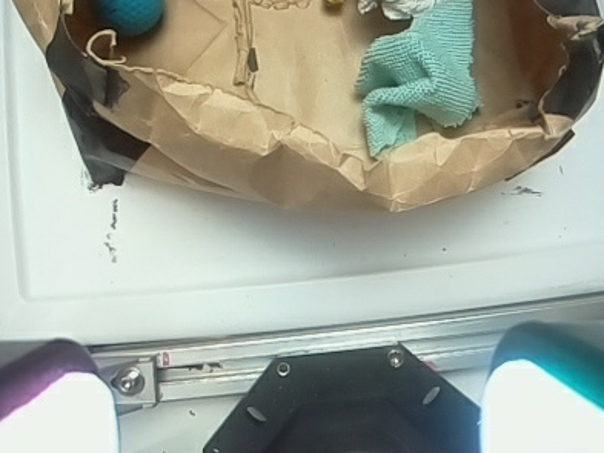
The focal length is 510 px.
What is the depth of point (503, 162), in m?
0.187
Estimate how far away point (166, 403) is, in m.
0.286
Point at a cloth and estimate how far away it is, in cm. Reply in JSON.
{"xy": [421, 77], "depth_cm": 25.6}
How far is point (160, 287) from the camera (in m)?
0.292
